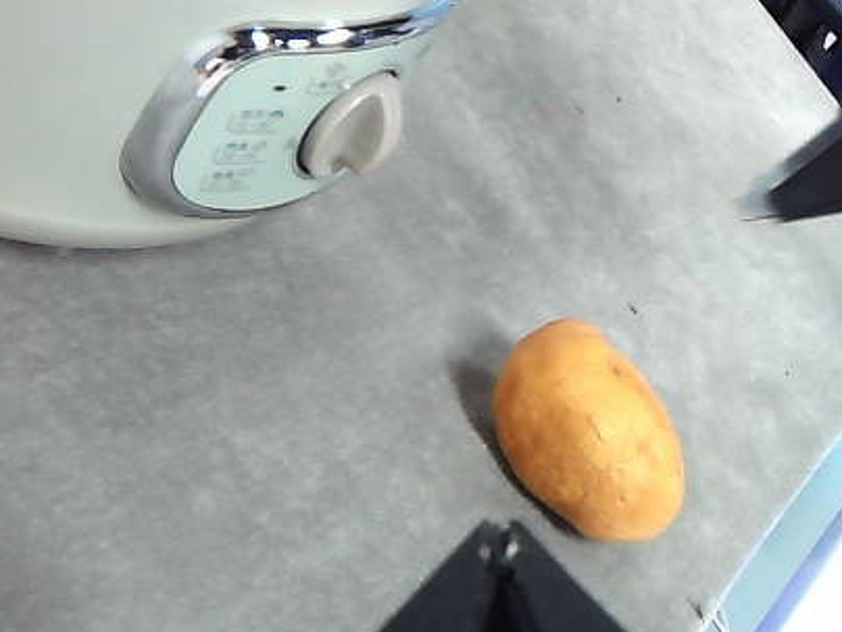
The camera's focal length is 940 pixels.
At its longest, the potato measures roughly 8.9 centimetres.
The potato is roughly 6.2 centimetres across.
